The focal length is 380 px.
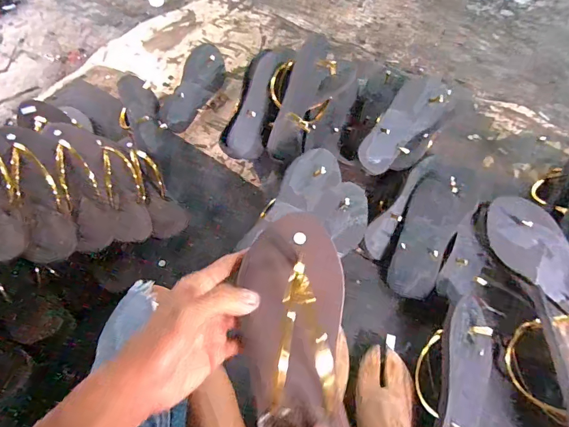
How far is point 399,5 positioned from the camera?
1.137 m

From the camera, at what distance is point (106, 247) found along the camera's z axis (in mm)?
698

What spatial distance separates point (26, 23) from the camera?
1.102 metres

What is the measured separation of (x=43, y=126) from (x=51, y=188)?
176mm

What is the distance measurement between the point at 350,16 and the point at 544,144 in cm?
62.5

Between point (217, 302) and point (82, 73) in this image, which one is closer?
point (217, 302)

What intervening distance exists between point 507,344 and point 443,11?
97.7 cm

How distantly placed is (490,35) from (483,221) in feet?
2.246

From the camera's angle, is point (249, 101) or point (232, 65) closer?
point (249, 101)

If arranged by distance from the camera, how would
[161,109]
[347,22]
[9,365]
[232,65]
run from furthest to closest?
1. [347,22]
2. [232,65]
3. [161,109]
4. [9,365]

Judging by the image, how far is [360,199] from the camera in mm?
679

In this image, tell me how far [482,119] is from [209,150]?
62.0 centimetres

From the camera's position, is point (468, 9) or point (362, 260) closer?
point (362, 260)

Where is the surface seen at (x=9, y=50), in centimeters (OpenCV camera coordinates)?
(-77.6, -46.1, 104.8)

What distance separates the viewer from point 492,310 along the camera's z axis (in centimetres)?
62.2

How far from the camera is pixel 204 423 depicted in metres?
0.458

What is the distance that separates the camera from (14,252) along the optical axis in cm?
59.8

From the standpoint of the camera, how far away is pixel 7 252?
590 mm

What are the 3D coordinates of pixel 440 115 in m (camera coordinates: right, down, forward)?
(0.309, -0.194, 0.757)

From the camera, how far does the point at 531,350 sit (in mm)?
572

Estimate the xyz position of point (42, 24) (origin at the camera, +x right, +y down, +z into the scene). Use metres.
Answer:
(-0.719, -0.562, 1.103)

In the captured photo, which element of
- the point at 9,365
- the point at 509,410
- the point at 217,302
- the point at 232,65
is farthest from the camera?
the point at 232,65

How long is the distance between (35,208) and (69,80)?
1.736 feet
